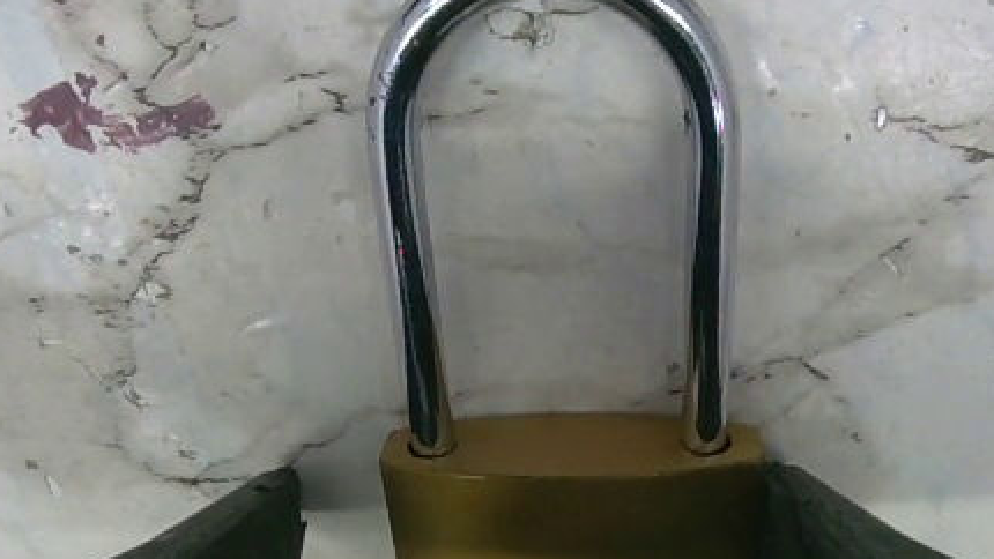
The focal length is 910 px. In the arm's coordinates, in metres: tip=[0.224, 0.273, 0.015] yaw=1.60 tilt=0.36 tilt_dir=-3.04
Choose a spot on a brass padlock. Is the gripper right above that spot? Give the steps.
Brass padlock: pixel (574, 543)
Spot straight below the gripper: (533, 490)
Offset right in the image ≈ 0.007 m
Offset up in the image ≈ 0.000 m
Image right, in the arm's axes = (cos(yaw), sin(yaw)) = (cos(1.60), sin(1.60)) = (-0.029, 1.000)
Image up, in the arm's axes = (-sin(yaw), cos(yaw)) = (-1.000, -0.029)
Move = offset right × image right + offset up × image up = 0.007 × (-0.029, 1.000) + 0.000 × (-1.000, -0.029) = (0.000, 0.007) m
New position = tip + move = (0.224, 0.273) + (0.000, 0.007) = (0.224, 0.280) m
Distance to move = √(0.000² + 0.007²) = 0.007 m
Lined up (within 0.02 m)? 0.007 < 0.02, so yes
